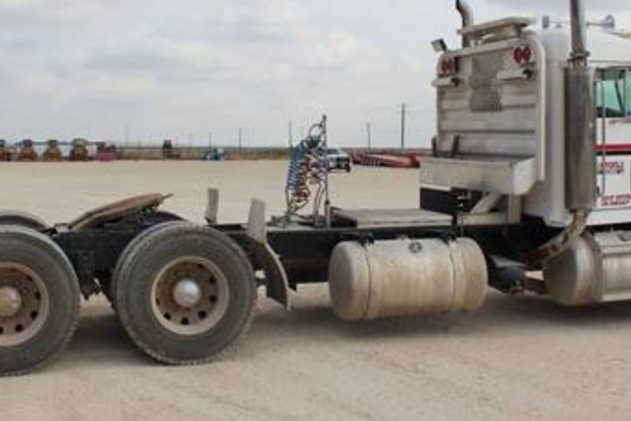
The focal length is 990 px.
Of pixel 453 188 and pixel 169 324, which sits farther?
pixel 453 188

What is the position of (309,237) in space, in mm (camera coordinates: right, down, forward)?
(-50, 239, 8845)

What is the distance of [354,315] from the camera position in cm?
856

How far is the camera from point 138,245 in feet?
25.7

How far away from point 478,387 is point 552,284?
2688 mm

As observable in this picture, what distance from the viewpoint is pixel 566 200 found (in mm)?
9001

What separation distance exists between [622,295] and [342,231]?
2.74 meters

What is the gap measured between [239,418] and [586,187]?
4105 mm

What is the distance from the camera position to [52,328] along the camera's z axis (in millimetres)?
7578

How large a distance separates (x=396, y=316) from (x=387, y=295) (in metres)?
0.78

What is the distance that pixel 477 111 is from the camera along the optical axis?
33.2ft

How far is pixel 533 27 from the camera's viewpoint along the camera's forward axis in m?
9.41

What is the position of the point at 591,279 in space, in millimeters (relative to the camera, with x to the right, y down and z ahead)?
(2556, 641, 9156)

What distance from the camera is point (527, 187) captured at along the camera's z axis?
29.8 ft

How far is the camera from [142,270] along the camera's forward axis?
7.77m

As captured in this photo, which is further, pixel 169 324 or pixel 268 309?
pixel 268 309

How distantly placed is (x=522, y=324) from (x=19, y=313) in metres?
4.67

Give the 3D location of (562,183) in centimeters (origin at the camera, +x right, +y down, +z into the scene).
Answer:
(226, -24, 904)

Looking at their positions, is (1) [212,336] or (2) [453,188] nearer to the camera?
(1) [212,336]

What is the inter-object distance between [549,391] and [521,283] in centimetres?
238

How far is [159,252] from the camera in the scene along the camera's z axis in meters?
7.81
